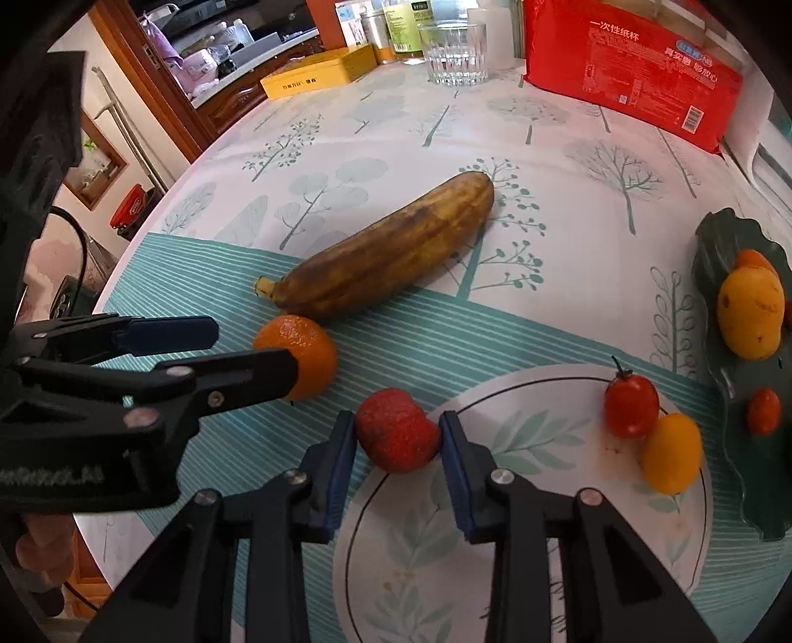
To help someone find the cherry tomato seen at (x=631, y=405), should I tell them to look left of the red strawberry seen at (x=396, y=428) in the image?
No
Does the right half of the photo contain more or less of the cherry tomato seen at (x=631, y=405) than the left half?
More
